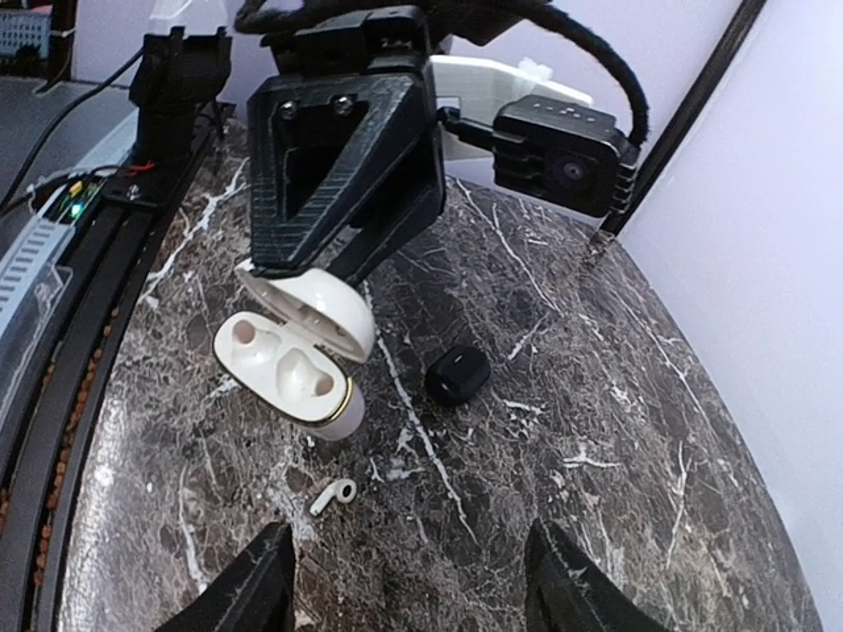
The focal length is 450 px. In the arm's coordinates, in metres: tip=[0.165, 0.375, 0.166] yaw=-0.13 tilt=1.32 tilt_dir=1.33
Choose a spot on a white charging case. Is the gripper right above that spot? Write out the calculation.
White charging case: at (273, 358)
Spot straight below the gripper: (291, 630)
Offset right in the image ≈ -0.039 m
Offset up in the image ≈ 0.054 m
Image right, in the arm's axes = (cos(yaw), sin(yaw)) = (cos(-0.13), sin(-0.13)) = (0.992, -0.130)
Image up, in the arm's axes = (-sin(yaw), cos(yaw)) = (0.130, 0.992)
Move = offset right × image right + offset up × image up = -0.039 × (0.992, -0.130) + 0.054 × (0.130, 0.992) = (-0.032, 0.059) m
Goal = tip + move = (0.165, 0.375) + (-0.032, 0.059) = (0.133, 0.434) m
Length of the move = √((-0.032)² + 0.059²) = 0.067 m
Lined up (within 0.02 m)? 0.067 ≥ 0.02, so no
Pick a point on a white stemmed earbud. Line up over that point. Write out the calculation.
White stemmed earbud: at (344, 490)
Spot straight below the gripper: (291, 630)
Offset right in the image ≈ 0.021 m
Offset up in the image ≈ 0.088 m
Image right, in the arm's axes = (cos(yaw), sin(yaw)) = (cos(-0.13), sin(-0.13)) = (0.992, -0.130)
Image up, in the arm's axes = (-sin(yaw), cos(yaw)) = (0.130, 0.992)
Move = offset right × image right + offset up × image up = 0.021 × (0.992, -0.130) + 0.088 × (0.130, 0.992) = (0.032, 0.085) m
Goal = tip + move = (0.165, 0.375) + (0.032, 0.085) = (0.197, 0.460) m
Length of the move = √(0.032² + 0.085²) = 0.091 m
Lined up before the move (within 0.02 m)? 0.091 ≥ 0.02, so no
